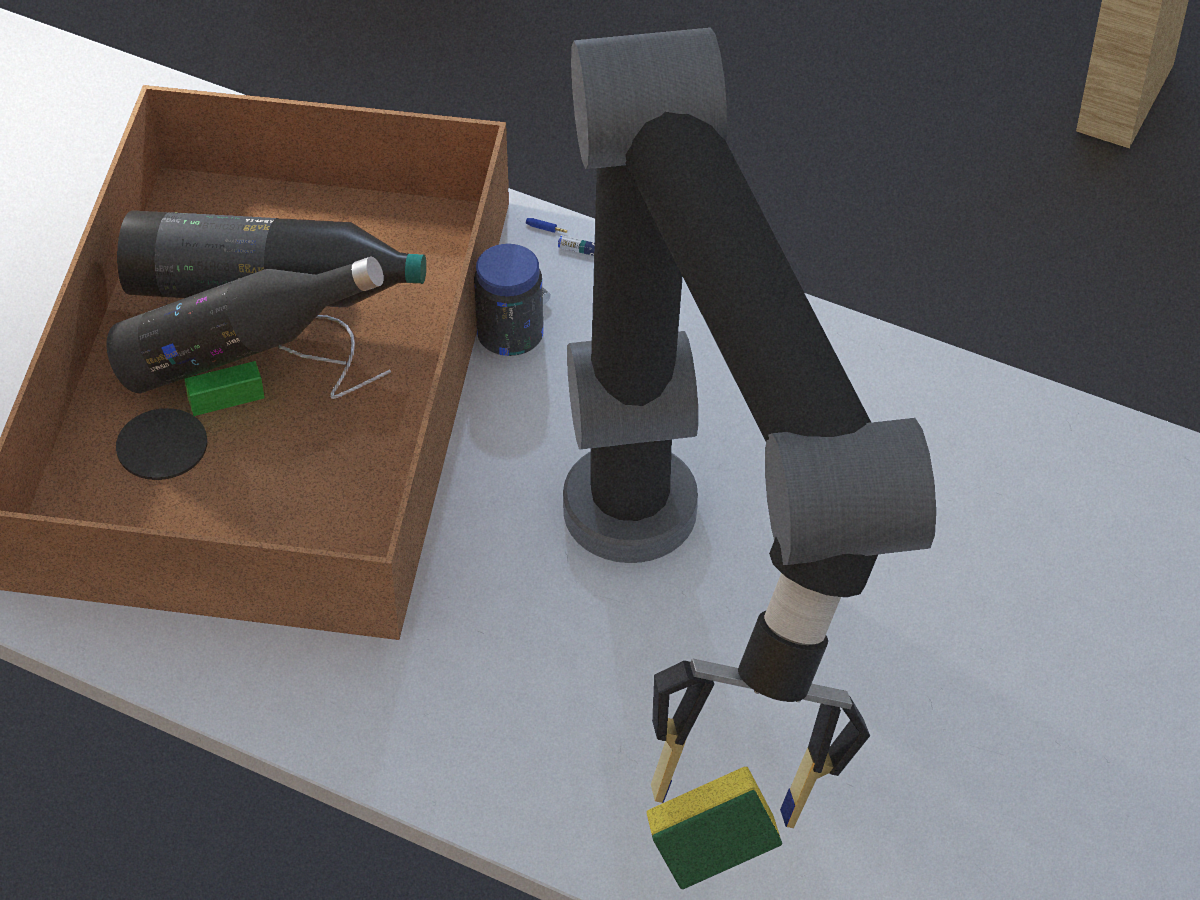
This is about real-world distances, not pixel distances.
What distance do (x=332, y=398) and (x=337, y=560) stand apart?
1.035 feet

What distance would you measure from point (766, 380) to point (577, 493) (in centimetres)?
59.4

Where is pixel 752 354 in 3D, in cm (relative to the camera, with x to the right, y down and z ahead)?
(11.5, -7.2, 186.8)

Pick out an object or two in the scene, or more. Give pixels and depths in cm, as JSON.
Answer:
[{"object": "coaster", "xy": [161, 444], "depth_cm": 250.6}]

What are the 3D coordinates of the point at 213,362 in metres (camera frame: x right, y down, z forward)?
(-0.387, -0.088, 2.481)

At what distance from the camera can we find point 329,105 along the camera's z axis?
266.5cm

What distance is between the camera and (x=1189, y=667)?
2.338 meters

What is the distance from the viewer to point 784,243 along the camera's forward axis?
3551 mm

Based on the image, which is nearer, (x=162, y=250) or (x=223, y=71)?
(x=162, y=250)

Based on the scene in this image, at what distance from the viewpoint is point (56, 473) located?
2487mm

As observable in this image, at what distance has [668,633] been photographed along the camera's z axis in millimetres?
2363

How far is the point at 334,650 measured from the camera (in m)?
2.351

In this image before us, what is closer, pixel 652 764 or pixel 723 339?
pixel 723 339

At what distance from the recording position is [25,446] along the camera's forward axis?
242.3 centimetres

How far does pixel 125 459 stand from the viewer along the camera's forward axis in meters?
2.493

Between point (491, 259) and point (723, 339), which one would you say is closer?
point (723, 339)

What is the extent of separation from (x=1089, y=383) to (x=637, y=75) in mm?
1609

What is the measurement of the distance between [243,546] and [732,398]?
55.8cm
